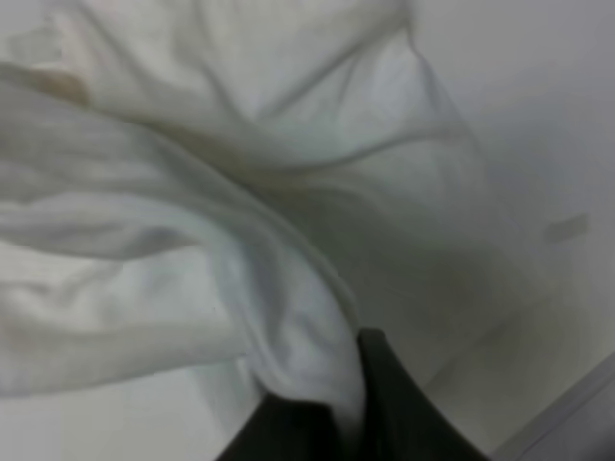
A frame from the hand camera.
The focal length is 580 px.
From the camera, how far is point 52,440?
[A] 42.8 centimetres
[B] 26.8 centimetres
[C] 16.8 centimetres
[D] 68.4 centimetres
[B] 26.8 centimetres
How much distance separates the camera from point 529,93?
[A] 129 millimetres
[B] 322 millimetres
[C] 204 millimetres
[B] 322 millimetres
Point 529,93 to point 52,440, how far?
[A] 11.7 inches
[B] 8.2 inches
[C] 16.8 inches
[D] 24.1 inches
[A] 11.7 inches
